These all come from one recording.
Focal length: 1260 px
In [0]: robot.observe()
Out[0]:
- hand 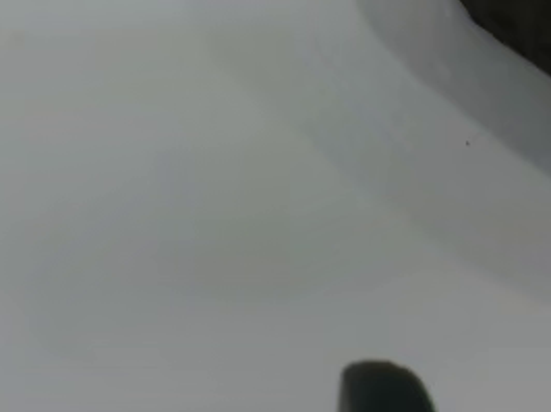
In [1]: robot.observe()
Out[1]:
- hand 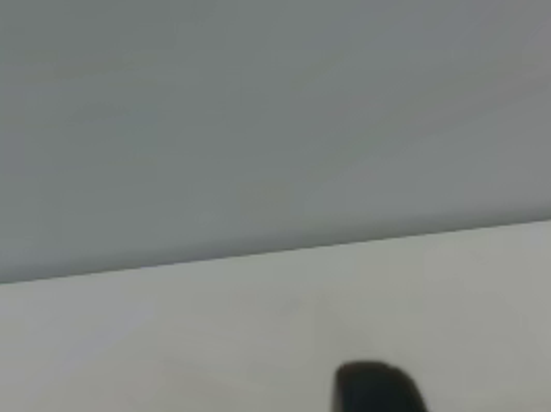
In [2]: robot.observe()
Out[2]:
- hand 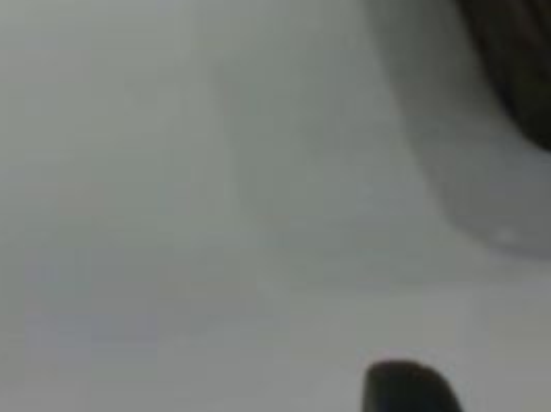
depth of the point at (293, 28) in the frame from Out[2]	19.7 inches
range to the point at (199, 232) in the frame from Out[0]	18.1 inches
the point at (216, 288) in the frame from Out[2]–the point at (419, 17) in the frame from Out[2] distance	5.6 inches
